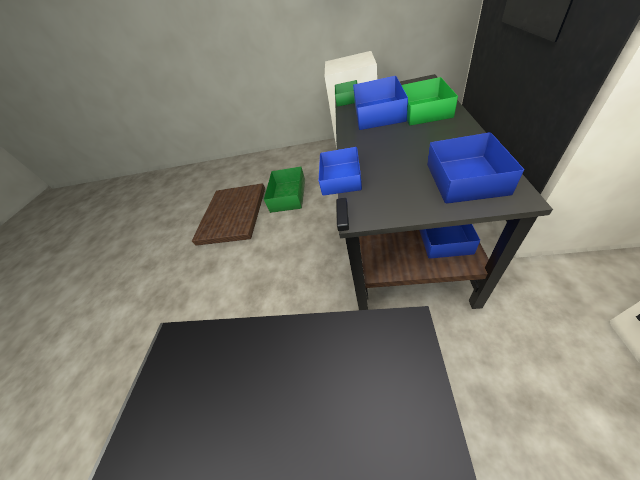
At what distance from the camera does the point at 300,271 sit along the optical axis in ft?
6.696

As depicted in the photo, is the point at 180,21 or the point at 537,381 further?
the point at 180,21

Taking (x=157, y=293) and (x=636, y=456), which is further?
(x=157, y=293)

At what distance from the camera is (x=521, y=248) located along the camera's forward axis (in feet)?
5.481

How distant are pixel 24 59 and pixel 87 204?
170.0 centimetres

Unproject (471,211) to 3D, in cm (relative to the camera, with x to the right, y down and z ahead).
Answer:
(60.4, -11.4, 100.2)

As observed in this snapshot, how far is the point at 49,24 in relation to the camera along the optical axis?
2.588m

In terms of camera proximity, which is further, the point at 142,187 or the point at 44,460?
the point at 142,187

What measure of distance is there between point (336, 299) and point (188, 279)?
4.448ft

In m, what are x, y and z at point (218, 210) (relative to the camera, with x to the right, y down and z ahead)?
(-1.089, -0.317, 2.695)

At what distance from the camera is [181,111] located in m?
3.203

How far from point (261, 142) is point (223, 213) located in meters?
1.382

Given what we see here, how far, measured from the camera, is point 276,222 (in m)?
2.499

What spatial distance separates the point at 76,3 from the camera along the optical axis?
2461mm

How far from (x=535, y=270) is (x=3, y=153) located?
6.734 m

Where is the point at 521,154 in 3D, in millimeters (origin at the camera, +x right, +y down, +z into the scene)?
(1209, -513, 1507)

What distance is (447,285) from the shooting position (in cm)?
171.3

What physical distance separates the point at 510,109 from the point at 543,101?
29.0cm

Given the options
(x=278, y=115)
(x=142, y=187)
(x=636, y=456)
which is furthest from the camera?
(x=142, y=187)

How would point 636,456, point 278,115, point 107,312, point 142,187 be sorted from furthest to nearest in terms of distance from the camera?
point 142,187 → point 278,115 → point 107,312 → point 636,456

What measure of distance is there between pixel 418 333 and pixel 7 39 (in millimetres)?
4790

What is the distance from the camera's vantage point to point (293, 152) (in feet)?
11.055

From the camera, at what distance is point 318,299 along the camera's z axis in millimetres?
1840
